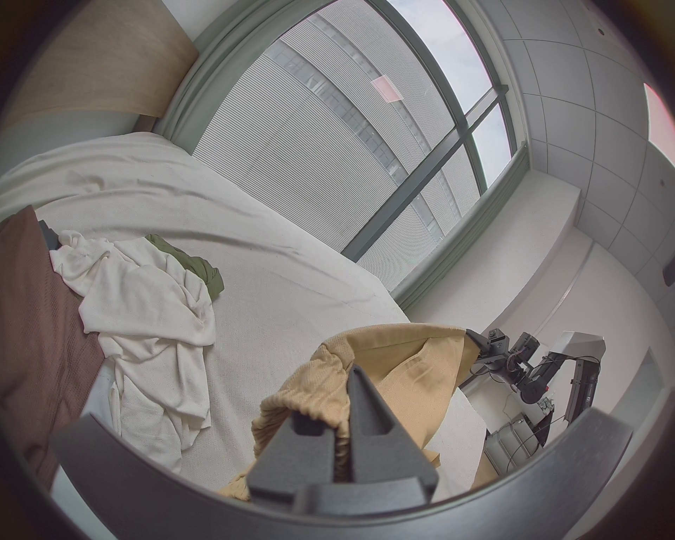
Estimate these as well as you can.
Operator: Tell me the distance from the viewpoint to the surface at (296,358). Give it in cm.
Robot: 32.6 centimetres.
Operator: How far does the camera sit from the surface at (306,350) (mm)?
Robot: 364 millimetres.
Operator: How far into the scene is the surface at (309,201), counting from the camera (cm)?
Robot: 120.3 centimetres.
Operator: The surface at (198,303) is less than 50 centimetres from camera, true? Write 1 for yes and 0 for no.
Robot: 1
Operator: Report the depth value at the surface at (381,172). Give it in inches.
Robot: 50.2 inches.
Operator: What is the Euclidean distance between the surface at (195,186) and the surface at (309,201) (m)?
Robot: 0.783 metres.
